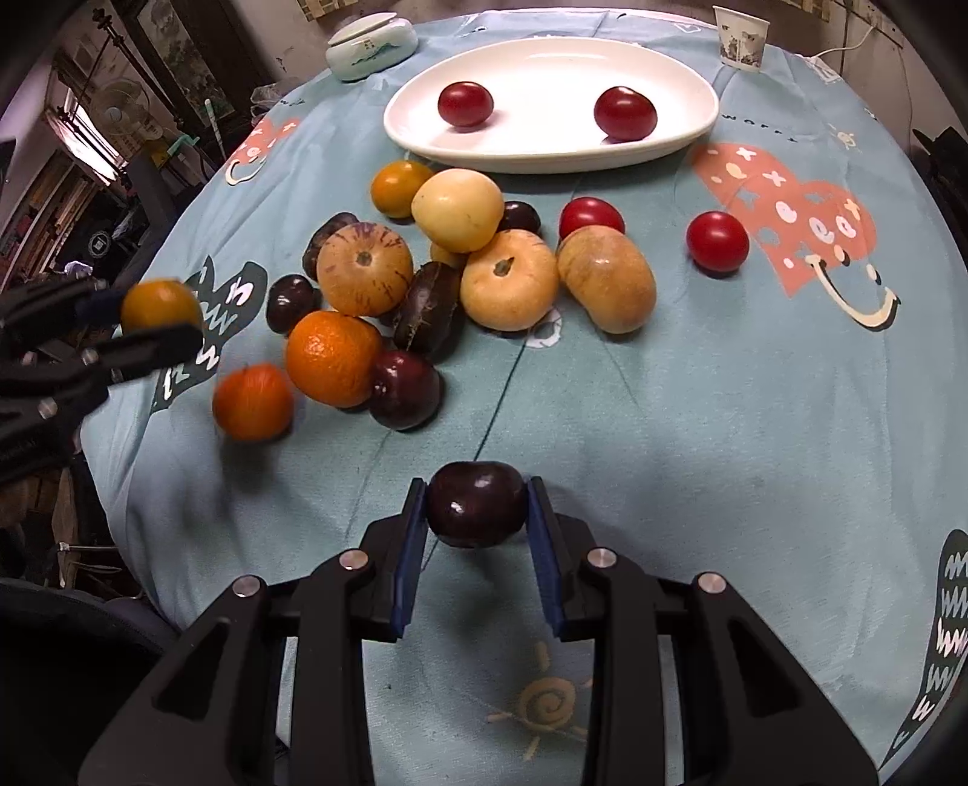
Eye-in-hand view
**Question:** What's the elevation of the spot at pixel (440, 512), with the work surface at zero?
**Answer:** The spot at pixel (440, 512) is 0.037 m above the work surface.

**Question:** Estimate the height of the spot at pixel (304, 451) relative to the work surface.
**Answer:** Measured up from the work surface, the spot at pixel (304, 451) is at 0.000 m.

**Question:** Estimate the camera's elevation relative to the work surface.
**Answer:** The lens's height over the work surface is 0.144 m.

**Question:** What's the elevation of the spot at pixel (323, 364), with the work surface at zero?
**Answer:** The spot at pixel (323, 364) is 0.032 m above the work surface.

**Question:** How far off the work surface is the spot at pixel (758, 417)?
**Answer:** Relative to the work surface, the height of the spot at pixel (758, 417) is 0.000 m.

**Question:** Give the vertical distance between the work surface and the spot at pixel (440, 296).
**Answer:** Measured up from the work surface, the spot at pixel (440, 296) is at 0.026 m.

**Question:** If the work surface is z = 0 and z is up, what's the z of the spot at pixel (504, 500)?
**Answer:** Measured up from the work surface, the spot at pixel (504, 500) is at 0.035 m.

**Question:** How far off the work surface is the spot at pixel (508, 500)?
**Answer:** The spot at pixel (508, 500) is 0.034 m above the work surface.

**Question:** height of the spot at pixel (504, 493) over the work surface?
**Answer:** The spot at pixel (504, 493) is 0.035 m above the work surface.

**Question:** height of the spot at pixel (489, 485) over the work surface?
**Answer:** Measured up from the work surface, the spot at pixel (489, 485) is at 0.036 m.

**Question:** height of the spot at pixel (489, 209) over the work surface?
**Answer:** Relative to the work surface, the height of the spot at pixel (489, 209) is 0.045 m.

